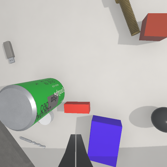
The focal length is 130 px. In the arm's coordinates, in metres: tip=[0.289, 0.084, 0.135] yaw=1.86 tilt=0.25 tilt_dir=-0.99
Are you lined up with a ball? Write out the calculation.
Ball: at (166, 119)
Going straight down, the gripper lands at: (87, 109)
Offset right in the picture ~ 0.128 m
Offset up in the picture ~ 0.002 m
Picture right, in the arm's axes = (cos(yaw), sin(yaw)) = (cos(1.86), sin(1.86)) = (-0.285, 0.958)
Picture up, in the arm's axes = (-sin(yaw), cos(yaw)) = (-0.958, -0.285)
Move = offset right * picture right + offset up * picture up = 0.128 * (-0.285, 0.958) + 0.002 * (-0.958, -0.285) = (-0.038, 0.122) m
Goal = tip + move = (0.289, 0.084) + (-0.038, 0.122) = (0.251, 0.206) m
Distance to move = sqrt((-0.038)**2 + 0.122**2) = 0.128 m
Lined up (within 0.02 m)? 0.128 >= 0.02, so no
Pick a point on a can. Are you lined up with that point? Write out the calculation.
Can: at (28, 102)
Going straight down, the gripper lands at: (87, 109)
Offset right in the picture ~ -0.063 m
Offset up in the picture ~ 0.037 m
Picture right, in the arm's axes = (cos(yaw), sin(yaw)) = (cos(1.86), sin(1.86)) = (-0.285, 0.958)
Picture up, in the arm's axes = (-sin(yaw), cos(yaw)) = (-0.958, -0.285)
Move = offset right * picture right + offset up * picture up = -0.063 * (-0.285, 0.958) + 0.037 * (-0.958, -0.285) = (-0.017, -0.071) m
Goal = tip + move = (0.289, 0.084) + (-0.017, -0.071) = (0.272, 0.013) m
Distance to move = sqrt((-0.017)**2 + (-0.071)**2) = 0.073 m
Lined up (within 0.02 m)? 0.073 >= 0.02, so no
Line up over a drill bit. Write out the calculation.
Drill bit: at (32, 142)
Going straight down, the gripper lands at: (87, 109)
Offset right in the picture ~ -0.138 m
Offset up in the picture ~ -0.103 m
Picture right, in the arm's axes = (cos(yaw), sin(yaw)) = (cos(1.86), sin(1.86)) = (-0.285, 0.958)
Picture up, in the arm's axes = (-sin(yaw), cos(yaw)) = (-0.958, -0.285)
Move = offset right * picture right + offset up * picture up = -0.138 * (-0.285, 0.958) + (-0.103) * (-0.958, -0.285) = (0.138, -0.103) m
Goal = tip + move = (0.289, 0.084) + (0.138, -0.103) = (0.427, -0.019) m
Distance to move = sqrt(0.138**2 + (-0.103)**2) = 0.172 m
Lined up before the move (within 0.02 m)? 0.172 >= 0.02, so no
